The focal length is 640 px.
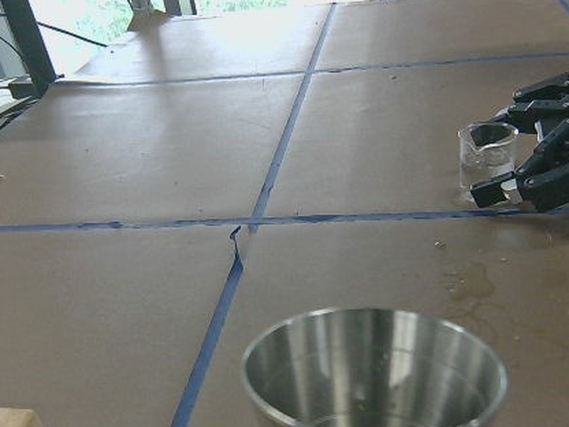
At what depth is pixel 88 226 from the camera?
619mm

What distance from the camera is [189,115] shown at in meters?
0.835

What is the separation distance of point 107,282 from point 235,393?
0.599ft

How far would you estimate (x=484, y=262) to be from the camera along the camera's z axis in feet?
1.585

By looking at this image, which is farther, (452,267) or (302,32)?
(302,32)

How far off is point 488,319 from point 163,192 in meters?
0.363

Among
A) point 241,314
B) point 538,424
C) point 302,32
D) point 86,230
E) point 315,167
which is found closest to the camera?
point 538,424

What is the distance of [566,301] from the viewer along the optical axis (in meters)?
0.430

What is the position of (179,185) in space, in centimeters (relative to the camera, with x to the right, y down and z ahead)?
(-10.8, -2.9, 66.9)

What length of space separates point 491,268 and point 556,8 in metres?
0.730

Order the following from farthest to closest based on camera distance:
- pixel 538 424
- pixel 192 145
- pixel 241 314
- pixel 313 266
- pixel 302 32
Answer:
pixel 302 32, pixel 192 145, pixel 313 266, pixel 241 314, pixel 538 424

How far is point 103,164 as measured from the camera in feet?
2.425

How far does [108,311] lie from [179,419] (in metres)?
0.138

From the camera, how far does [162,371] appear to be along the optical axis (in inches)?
16.94

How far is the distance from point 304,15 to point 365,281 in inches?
32.87

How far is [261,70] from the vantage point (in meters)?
0.958

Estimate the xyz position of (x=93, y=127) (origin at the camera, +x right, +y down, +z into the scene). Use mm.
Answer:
(-246, -110, 841)

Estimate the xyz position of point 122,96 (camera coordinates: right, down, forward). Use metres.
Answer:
(-0.232, -0.168, 0.936)

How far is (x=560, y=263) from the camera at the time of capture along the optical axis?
46.8 cm

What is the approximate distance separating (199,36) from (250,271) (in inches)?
30.03

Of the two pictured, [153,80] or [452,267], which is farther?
[153,80]

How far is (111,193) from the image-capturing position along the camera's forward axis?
0.671 meters

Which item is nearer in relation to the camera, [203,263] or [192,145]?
[203,263]
